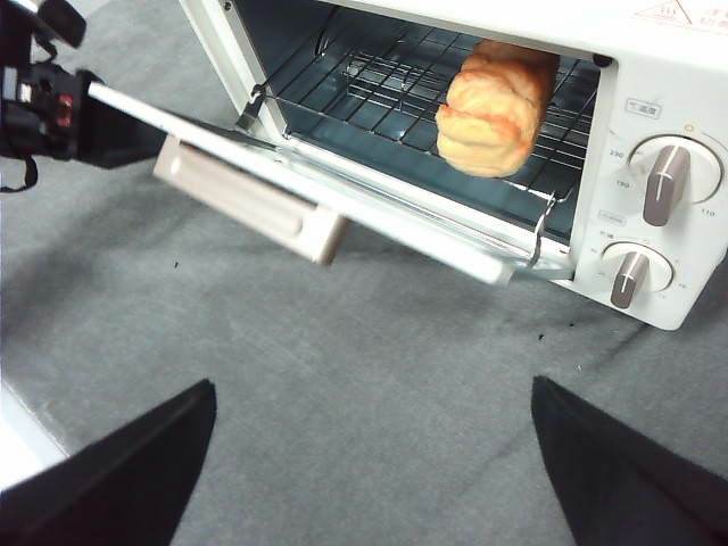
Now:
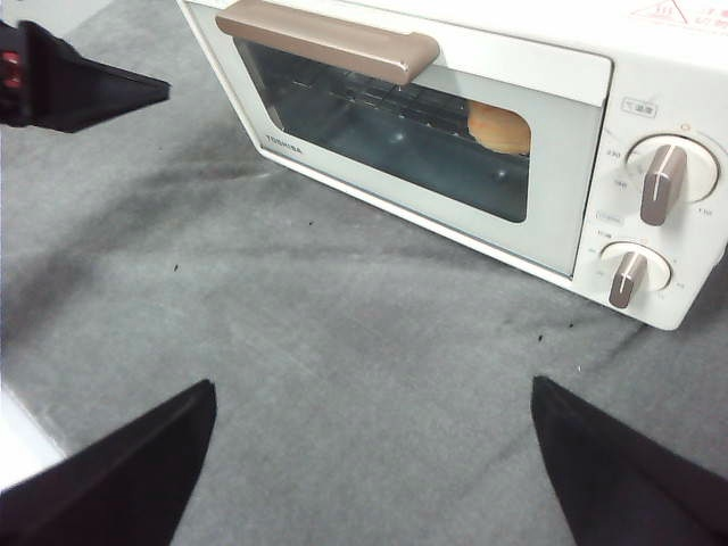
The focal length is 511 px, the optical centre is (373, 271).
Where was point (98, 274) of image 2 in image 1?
[98, 270]
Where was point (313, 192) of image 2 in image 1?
hidden
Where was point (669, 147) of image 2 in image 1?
[672, 147]
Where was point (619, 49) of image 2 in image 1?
[622, 49]
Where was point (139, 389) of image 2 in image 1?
[139, 386]
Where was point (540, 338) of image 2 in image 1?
[541, 337]
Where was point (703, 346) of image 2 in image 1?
[702, 346]
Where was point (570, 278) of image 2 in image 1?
[571, 277]
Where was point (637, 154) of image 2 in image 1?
[640, 154]
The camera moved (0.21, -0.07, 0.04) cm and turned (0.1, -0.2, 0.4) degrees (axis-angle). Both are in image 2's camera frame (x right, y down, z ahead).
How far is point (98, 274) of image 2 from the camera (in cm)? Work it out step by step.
In image 1: (98, 270)
Lens distortion: small
Corrected for the turn = (98, 270) rotated by (-0.1, 0.2, -0.4) degrees = (100, 273)
Disparity in x = 100 - 98 = 2 px, too small to triangulate
Depth by eye ≈ 47.7 cm
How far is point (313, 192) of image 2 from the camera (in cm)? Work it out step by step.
In image 1: hidden, so can't triangulate
Depth by eye ≈ 48.2 cm
